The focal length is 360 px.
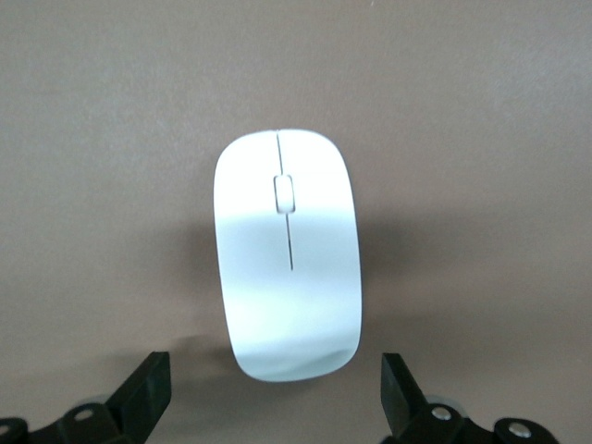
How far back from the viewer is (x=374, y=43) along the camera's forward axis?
161 millimetres

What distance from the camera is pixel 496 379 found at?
0.618ft

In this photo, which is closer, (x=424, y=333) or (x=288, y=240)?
(x=288, y=240)

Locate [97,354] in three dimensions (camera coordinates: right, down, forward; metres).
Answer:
(-0.093, 0.060, 0.165)

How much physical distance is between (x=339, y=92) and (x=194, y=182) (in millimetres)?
76

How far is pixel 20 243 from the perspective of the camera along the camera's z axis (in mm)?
155

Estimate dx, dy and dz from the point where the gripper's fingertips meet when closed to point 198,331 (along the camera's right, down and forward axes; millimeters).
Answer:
(-37, -12, 4)

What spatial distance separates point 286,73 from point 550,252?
0.524ft

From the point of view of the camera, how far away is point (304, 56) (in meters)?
0.158

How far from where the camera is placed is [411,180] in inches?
6.70

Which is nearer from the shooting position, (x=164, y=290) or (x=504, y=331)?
(x=164, y=290)

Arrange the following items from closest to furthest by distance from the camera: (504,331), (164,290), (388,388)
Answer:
(388,388)
(164,290)
(504,331)

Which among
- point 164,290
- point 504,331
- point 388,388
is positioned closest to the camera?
point 388,388

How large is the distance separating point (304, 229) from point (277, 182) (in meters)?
0.022

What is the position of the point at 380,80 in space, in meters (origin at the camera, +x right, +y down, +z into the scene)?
(0.037, -0.067, 0.163)

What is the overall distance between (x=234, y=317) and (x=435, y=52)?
14.9cm

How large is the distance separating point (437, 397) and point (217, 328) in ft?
0.391

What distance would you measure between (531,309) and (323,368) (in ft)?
0.378

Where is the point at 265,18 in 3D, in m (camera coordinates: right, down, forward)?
(-0.015, -0.090, 0.154)

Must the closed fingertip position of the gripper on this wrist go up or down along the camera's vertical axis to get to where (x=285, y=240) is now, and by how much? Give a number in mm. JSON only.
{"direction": "up", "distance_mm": 56}

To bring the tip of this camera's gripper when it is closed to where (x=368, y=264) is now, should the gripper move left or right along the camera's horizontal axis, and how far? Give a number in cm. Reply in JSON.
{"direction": "right", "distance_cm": 4.4}

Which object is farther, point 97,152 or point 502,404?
point 502,404

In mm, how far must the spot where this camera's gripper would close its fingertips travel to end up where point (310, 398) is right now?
32

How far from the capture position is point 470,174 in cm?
17.3

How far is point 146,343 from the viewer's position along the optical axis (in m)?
0.166

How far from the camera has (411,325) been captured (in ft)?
0.587

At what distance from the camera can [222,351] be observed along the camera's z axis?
17.1 cm
